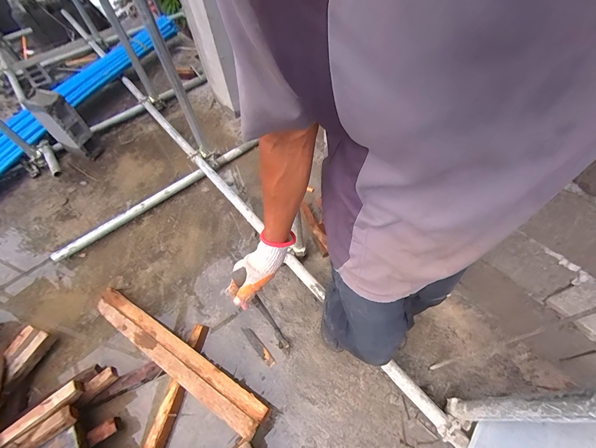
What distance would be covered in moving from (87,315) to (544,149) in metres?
1.60

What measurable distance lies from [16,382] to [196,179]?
43.96 inches

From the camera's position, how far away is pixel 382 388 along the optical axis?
1.04 meters

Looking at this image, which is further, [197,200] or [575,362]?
[197,200]

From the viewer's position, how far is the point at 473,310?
1.17 metres

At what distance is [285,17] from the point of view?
198 millimetres

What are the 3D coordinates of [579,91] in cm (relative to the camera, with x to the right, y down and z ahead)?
(21.2, -9.9, 21.7)

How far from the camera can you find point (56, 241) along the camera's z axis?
1503 mm

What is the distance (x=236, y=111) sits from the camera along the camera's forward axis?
1.86 meters

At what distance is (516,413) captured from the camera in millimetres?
622

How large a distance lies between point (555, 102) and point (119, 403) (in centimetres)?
145.6

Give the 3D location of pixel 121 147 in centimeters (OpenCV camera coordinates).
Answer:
(-114.0, -49.2, 186.9)

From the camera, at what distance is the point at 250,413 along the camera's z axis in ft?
3.02

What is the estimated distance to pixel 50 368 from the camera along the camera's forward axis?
1128mm

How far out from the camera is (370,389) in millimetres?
1046

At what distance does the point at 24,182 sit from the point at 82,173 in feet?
1.14

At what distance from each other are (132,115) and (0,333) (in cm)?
150.5

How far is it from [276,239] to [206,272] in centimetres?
96.0

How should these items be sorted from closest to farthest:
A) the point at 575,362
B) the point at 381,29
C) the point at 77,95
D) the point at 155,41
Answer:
1. the point at 381,29
2. the point at 575,362
3. the point at 155,41
4. the point at 77,95

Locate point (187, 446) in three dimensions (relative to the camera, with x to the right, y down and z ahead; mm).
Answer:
(-379, 761, 992)

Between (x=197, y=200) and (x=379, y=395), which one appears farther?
(x=197, y=200)

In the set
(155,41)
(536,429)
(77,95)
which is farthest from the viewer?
(77,95)

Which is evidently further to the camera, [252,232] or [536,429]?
[252,232]
